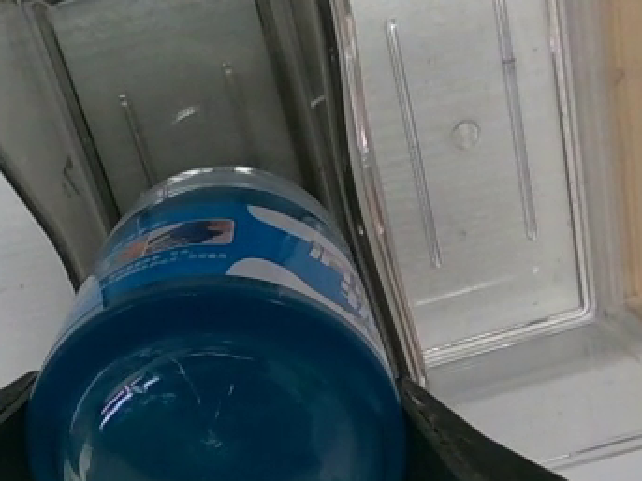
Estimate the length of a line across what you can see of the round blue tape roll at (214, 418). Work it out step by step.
True span ≈ 6.1 cm
Opposite edges: (30, 450), (374, 330)
Span in the image = √((374 − 30)² + (450 − 330)²) = 364 px
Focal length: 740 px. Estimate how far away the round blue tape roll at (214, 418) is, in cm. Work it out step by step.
Distance = focal length × true span ÷ span in the image = 740 × 6.1 ÷ 364 = 12.4 cm
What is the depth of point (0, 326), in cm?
24.5
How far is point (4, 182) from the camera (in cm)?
22.7
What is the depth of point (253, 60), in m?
0.216
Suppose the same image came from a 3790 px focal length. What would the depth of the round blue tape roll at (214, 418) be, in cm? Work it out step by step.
Distance = focal length × true span ÷ span in the image = 3790 × 6.1 ÷ 364 = 63.5 cm
